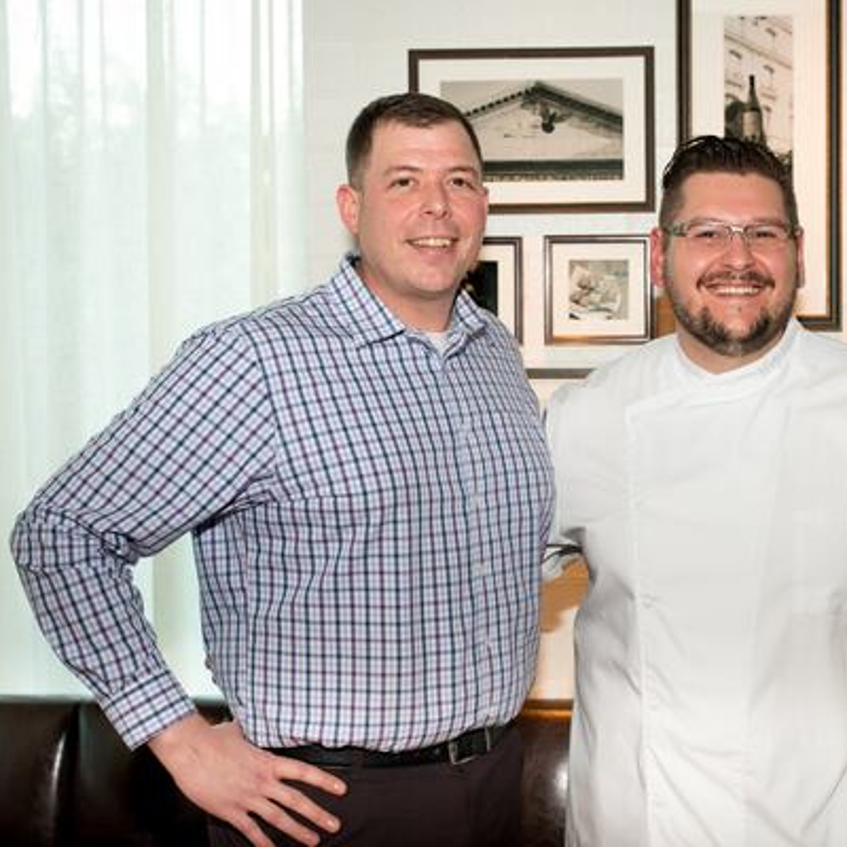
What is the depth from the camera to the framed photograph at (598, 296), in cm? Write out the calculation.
Opposite edges: (597, 235), (597, 344)
Actual span parallel to the image plane ≈ 25.2 cm
Apparent span = 344 − 235 = 109 px
Focal length ≈ 1160 px
Depth = focal length × actual span ÷ apparent span = 1160 × 25.2 ÷ 109 = 268.2 cm
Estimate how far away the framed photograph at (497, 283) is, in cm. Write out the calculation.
Opposite edges: (517, 236), (518, 341)
Actual span parallel to the image plane ≈ 24.3 cm
Apparent span = √((518 − 517)² + (341 − 236)²) = 105 px
Depth = focal length × actual span ÷ apparent span = 1160 × 24.3 ÷ 105 = 268.5 cm
